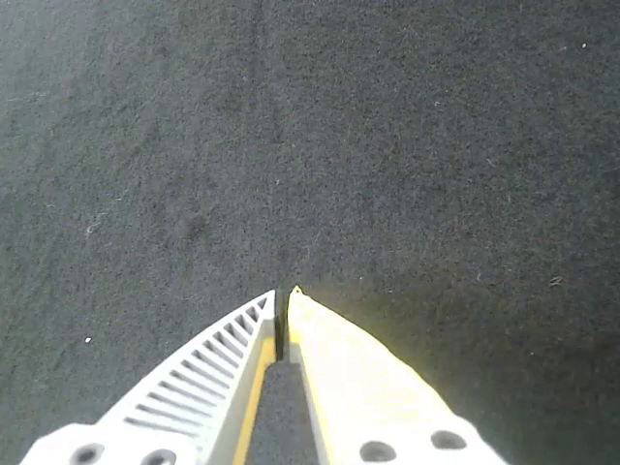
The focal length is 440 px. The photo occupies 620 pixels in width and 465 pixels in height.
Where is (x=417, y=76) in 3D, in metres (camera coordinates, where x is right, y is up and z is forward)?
(0.052, 0.067, 0.195)

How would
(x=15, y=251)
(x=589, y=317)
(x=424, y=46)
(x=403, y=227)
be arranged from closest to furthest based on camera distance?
1. (x=589, y=317)
2. (x=403, y=227)
3. (x=424, y=46)
4. (x=15, y=251)

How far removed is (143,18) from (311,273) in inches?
7.30

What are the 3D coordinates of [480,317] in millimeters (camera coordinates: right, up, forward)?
(63, -31, 155)

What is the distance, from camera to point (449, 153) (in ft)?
0.585

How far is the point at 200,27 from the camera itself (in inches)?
9.48

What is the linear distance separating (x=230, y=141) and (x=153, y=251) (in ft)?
0.203

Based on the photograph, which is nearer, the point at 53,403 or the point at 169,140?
the point at 53,403

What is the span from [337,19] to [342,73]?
3.3cm

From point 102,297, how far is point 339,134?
12.9 cm

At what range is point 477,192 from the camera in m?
0.170

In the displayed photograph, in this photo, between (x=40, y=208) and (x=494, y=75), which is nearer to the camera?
(x=494, y=75)

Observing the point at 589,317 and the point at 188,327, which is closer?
the point at 589,317

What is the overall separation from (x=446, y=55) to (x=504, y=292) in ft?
0.350

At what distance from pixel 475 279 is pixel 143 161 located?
161 millimetres

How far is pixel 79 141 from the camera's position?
23.4cm

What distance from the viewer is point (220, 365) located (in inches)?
3.83

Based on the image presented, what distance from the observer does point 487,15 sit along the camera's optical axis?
0.197m

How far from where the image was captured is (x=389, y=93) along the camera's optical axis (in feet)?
0.642

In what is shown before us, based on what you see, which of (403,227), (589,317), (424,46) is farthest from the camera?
(424,46)

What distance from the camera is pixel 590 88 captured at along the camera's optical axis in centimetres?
17.3

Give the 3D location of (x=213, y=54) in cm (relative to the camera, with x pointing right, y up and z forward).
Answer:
(-4.5, 9.1, 23.1)

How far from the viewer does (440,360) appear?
0.503 feet
